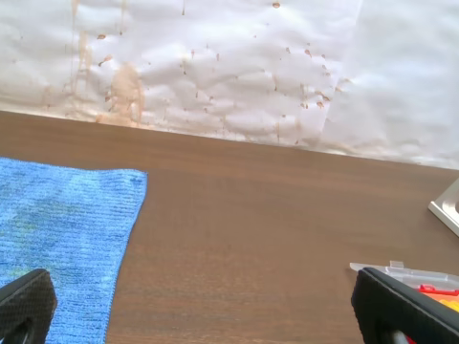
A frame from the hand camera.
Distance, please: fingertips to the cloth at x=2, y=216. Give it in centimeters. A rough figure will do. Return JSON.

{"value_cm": 33}

